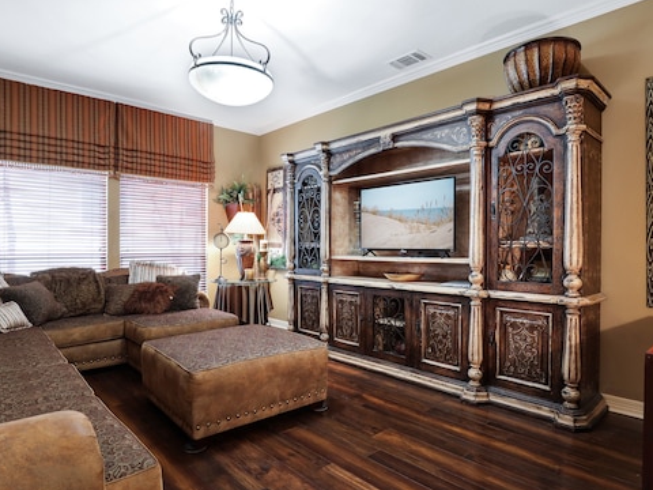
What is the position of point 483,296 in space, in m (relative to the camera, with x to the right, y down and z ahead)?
(1.12, 0.36, 2.89)

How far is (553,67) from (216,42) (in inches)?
99.6

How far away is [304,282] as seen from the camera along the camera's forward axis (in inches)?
176

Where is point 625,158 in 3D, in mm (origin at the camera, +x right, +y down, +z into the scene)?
(1983, -571, 2719)

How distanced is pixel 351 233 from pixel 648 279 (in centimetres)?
257

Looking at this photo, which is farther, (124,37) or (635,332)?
(124,37)

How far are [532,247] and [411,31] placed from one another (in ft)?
6.16

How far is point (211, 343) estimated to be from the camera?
2723 millimetres

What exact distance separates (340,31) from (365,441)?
2915 mm

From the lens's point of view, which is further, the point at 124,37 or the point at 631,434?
the point at 124,37

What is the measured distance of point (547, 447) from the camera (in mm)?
2259

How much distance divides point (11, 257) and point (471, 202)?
4368mm

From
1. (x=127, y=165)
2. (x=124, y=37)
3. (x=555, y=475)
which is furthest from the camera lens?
(x=127, y=165)

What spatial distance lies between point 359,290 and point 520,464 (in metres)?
2.00

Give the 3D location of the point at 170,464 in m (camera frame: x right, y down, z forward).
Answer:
(-0.80, 1.14, 2.11)

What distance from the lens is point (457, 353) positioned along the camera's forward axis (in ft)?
10.0

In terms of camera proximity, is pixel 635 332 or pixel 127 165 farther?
pixel 127 165

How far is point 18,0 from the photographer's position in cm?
286

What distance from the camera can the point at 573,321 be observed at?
8.17ft

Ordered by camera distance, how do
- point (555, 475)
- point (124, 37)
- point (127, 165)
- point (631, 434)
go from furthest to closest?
point (127, 165), point (124, 37), point (631, 434), point (555, 475)

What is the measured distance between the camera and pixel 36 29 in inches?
127

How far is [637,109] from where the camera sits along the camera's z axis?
8.79ft

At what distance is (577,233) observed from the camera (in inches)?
99.0
